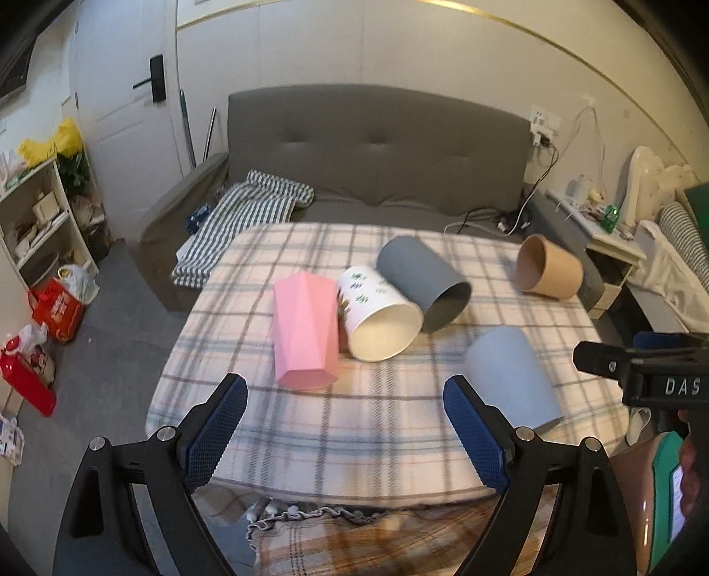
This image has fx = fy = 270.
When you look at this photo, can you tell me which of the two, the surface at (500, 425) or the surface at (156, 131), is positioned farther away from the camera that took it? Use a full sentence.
When the surface at (500, 425) and the surface at (156, 131) are compared by camera distance, the farther is the surface at (156, 131).
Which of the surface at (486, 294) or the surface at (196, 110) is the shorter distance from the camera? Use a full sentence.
Comparing how far the surface at (486, 294) and the surface at (196, 110) are from the camera, the nearer is the surface at (486, 294).
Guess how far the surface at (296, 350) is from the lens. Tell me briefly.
The surface at (296, 350) sits 212 mm from the camera.
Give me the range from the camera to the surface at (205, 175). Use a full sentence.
The photo places the surface at (205, 175) at a depth of 823 mm.
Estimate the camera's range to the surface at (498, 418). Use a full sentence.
Relative to the camera, the surface at (498, 418) sits at a depth of 76 mm.
